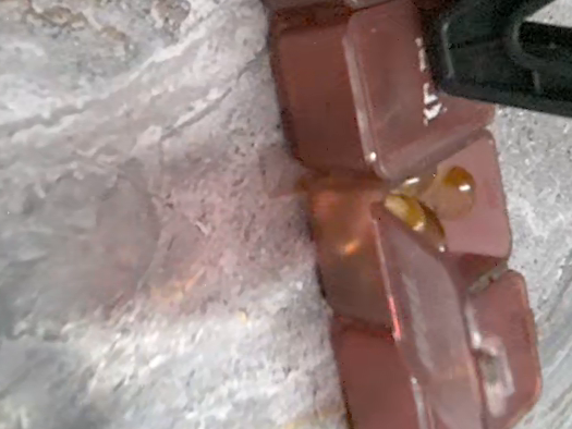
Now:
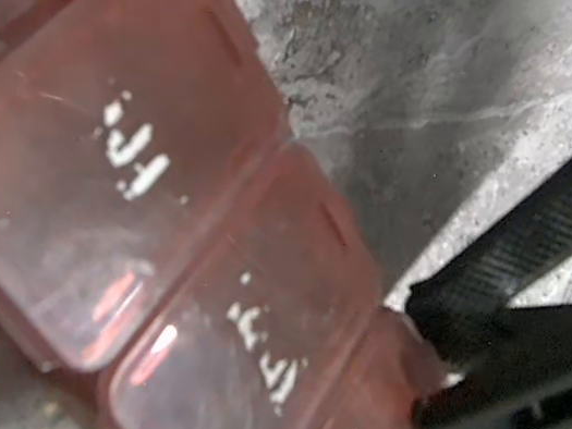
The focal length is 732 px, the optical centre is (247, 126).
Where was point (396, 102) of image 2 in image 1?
hidden
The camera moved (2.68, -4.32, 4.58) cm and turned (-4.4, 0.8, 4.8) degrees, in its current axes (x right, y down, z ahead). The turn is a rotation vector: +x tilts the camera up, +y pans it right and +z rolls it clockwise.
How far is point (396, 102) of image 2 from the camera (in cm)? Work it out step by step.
Same point in image 1: hidden, so can't triangulate
Depth by eye ≈ 14.1 cm
